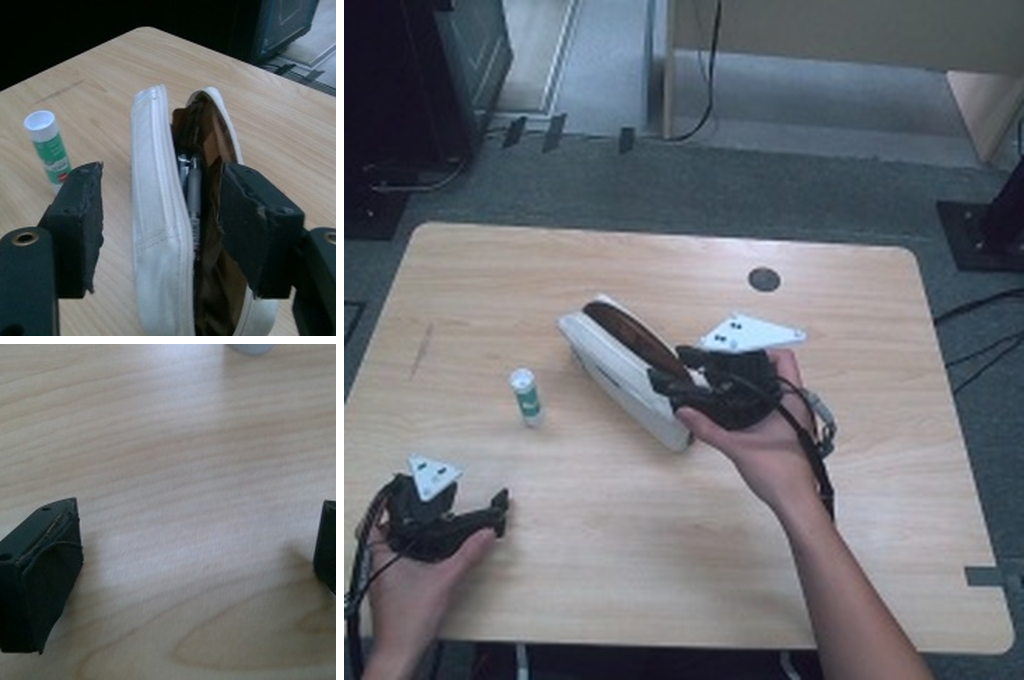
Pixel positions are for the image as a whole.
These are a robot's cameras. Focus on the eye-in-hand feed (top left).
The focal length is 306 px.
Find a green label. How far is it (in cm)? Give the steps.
Pixel: (51, 151)
Edge pixels: (43, 165), (66, 157)
Span in the image = sqrt((66 - 43)**2 + (165 - 157)**2) = 24 px
Real span ~ 2.1 cm
Depth = focal length * real span / span in the image = 306 * 2.1 / 24 = 26.8 cm
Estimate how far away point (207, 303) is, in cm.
20.8
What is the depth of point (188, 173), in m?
0.262
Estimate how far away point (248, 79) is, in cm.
43.4
